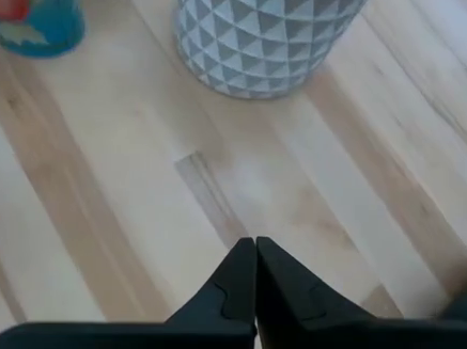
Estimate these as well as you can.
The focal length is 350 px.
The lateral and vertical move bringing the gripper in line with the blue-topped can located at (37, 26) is 5.2 inches to the left and 3.2 inches up.
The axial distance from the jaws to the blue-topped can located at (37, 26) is 6.3 inches.
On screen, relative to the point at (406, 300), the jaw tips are higher.
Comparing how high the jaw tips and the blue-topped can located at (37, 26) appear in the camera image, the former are lower.
